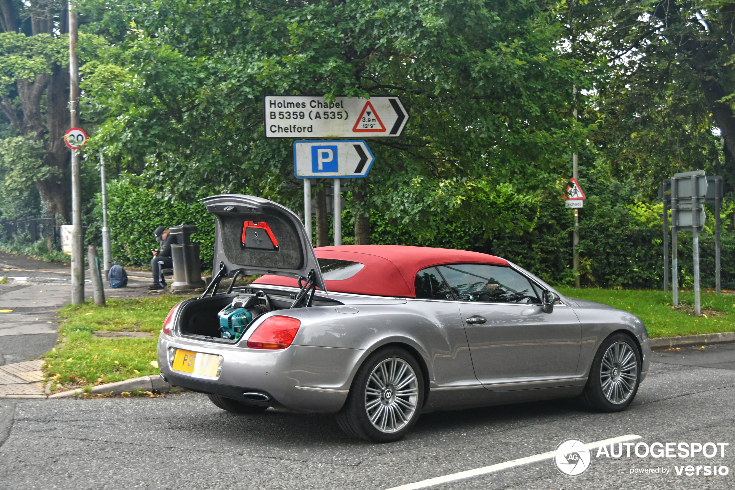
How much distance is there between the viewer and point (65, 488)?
13.7 ft

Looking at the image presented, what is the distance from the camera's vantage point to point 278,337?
4.88 meters

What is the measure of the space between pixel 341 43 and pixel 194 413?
729 cm

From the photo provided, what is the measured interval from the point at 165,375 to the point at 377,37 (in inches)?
288

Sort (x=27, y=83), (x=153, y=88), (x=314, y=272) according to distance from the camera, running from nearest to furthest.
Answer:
(x=314, y=272) → (x=153, y=88) → (x=27, y=83)

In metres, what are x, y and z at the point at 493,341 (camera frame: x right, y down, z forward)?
(0.99, 0.75, 5.77)

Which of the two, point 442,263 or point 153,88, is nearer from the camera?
point 442,263

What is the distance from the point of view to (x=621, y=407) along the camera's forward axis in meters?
6.57

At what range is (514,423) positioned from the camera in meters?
6.00

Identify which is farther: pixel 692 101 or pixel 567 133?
pixel 692 101

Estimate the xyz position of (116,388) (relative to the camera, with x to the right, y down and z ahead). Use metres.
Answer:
(-2.35, 1.34, 6.87)

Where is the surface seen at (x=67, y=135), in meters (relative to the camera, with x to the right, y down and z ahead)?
(-6.26, -2.29, 15.32)

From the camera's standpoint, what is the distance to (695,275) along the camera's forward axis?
1512 centimetres

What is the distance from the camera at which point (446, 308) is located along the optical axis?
5582 millimetres

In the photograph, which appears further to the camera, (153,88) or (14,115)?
(14,115)

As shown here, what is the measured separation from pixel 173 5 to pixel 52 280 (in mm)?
11383

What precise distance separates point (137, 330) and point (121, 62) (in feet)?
14.9

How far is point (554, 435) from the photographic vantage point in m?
5.57

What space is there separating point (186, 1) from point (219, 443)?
8.73m

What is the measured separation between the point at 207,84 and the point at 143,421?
6.93m

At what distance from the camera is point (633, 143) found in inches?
799

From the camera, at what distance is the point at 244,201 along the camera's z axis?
5500 millimetres

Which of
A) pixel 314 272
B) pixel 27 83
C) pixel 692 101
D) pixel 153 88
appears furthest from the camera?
pixel 27 83
